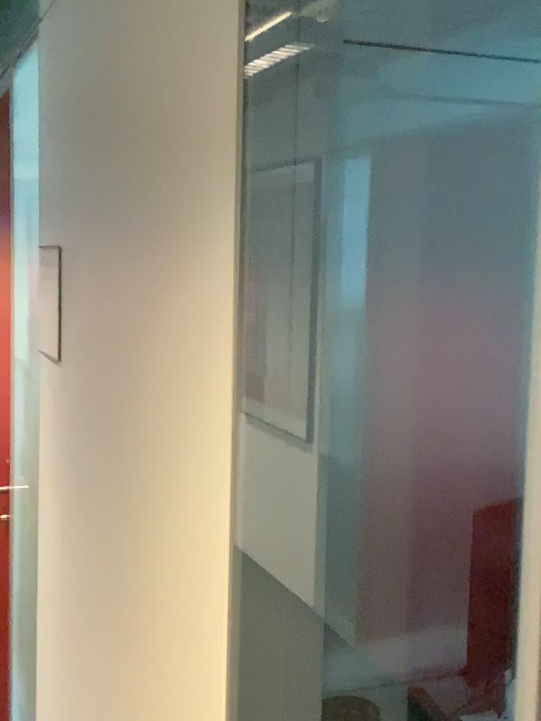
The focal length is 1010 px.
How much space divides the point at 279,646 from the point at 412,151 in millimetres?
480

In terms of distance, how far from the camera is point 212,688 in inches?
38.9

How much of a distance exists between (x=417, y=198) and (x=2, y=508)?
2384 millimetres

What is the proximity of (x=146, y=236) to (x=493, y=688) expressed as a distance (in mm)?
1395

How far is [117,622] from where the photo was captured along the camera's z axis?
1.42 meters

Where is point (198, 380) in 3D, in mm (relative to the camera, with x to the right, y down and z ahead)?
(-72, 19, 1011)

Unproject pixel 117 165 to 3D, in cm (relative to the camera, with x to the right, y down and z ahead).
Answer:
(-21, -27, 138)

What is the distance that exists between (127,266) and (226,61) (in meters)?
0.46

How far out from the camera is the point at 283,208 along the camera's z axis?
2.95 feet

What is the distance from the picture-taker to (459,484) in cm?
228

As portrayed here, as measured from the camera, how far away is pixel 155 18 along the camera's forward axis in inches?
46.4

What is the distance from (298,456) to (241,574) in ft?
0.39

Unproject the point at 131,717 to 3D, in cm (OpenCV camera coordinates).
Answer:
(-18, 47, 132)

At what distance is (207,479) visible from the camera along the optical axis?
989 millimetres

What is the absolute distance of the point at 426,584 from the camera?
2.30 meters

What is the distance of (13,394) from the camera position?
8.68ft

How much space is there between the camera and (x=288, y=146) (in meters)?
0.89
